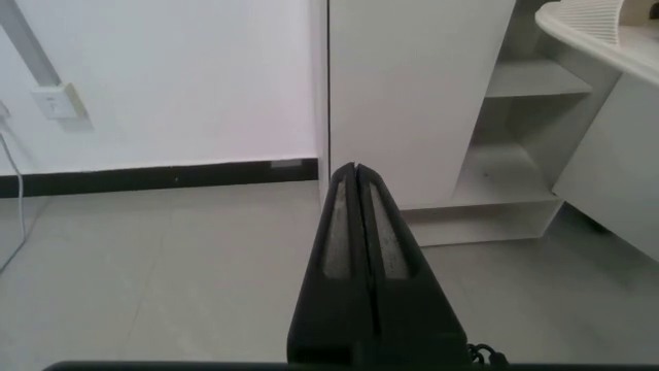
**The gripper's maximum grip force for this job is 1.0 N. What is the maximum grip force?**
The maximum grip force is 1.0 N.

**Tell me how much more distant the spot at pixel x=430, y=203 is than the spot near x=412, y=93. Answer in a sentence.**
Relative to the spot near x=412, y=93, the spot at pixel x=430, y=203 is further back by 14 cm.

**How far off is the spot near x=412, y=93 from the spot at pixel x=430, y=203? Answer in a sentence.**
The actual distance between the spot at pixel x=430, y=203 and the spot near x=412, y=93 is close to 21 cm.

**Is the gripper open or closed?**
It is closed.

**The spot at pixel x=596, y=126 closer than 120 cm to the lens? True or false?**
True.

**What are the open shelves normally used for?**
They are normally used for storing or displaying things.

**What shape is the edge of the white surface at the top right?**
It has a rounded, curved edge.

